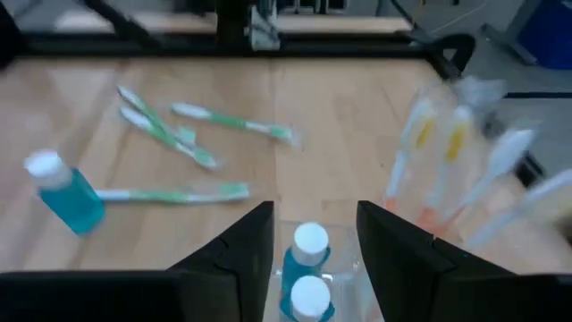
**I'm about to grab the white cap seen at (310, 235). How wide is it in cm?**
About 2.2 centimeters

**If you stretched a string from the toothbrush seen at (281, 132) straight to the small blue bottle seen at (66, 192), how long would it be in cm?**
About 23.5 centimeters

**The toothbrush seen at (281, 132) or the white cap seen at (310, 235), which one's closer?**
The white cap

